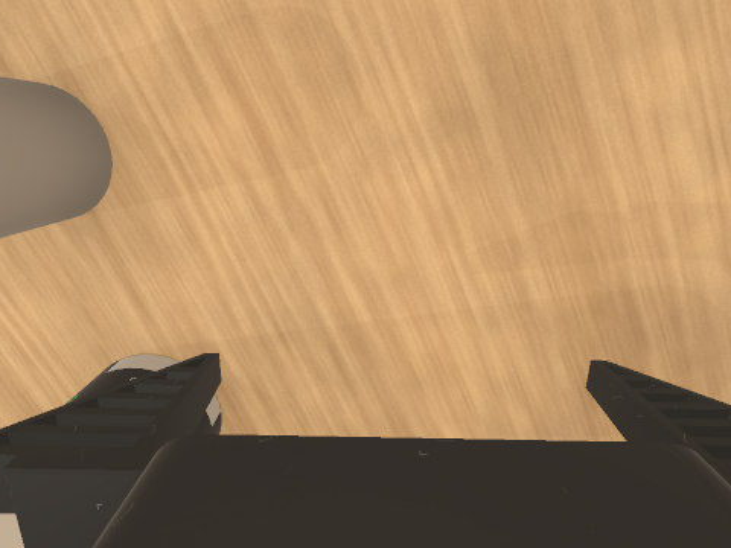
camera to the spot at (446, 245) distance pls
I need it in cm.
16.7 cm.
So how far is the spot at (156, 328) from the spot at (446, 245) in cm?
11.7 cm.
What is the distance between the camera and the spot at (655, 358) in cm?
17.8 cm.
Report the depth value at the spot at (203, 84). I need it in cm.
15.2 cm.
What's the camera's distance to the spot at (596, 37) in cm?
14.6 cm.
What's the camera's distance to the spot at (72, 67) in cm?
15.1 cm.
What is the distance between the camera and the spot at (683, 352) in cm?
17.7 cm.
